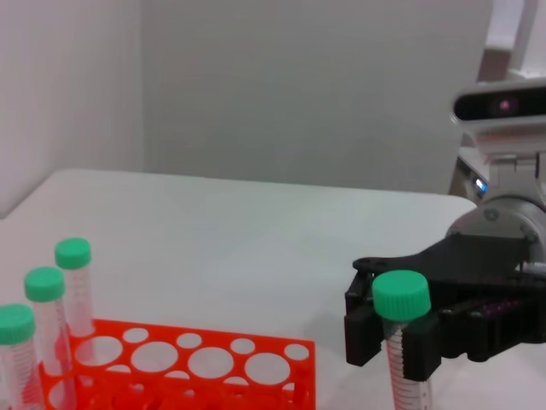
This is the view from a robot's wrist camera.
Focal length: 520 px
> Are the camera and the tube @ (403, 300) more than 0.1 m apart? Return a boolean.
true
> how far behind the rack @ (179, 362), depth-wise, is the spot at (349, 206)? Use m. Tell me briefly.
by 0.406 m
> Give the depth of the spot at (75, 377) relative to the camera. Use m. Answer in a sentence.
The camera is 0.328 m from the spot at (75, 377).
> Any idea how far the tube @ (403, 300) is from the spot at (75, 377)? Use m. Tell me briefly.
approx 0.213 m
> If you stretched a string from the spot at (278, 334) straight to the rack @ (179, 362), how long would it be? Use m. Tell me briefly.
Roughly 0.166 m.
